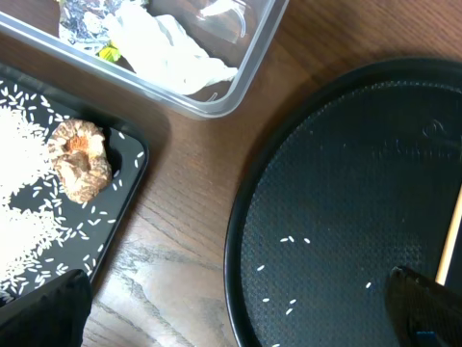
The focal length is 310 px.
Can you tell me the distance from the gripper's fingers to the white tissue at (169, 61)? Measure in mm. A rough figure will do.
Answer:
200 mm
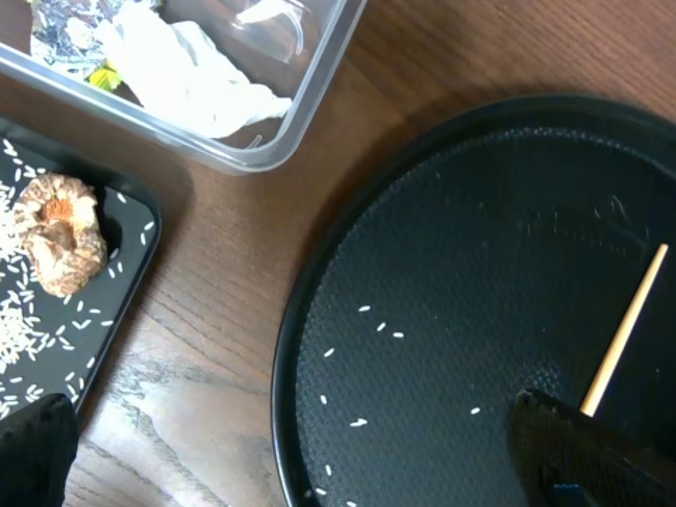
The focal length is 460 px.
Can you tell me the distance from the gripper's fingers to the white tissue at (195, 92)? Measure in mm. A rough figure will do.
Answer:
200 mm
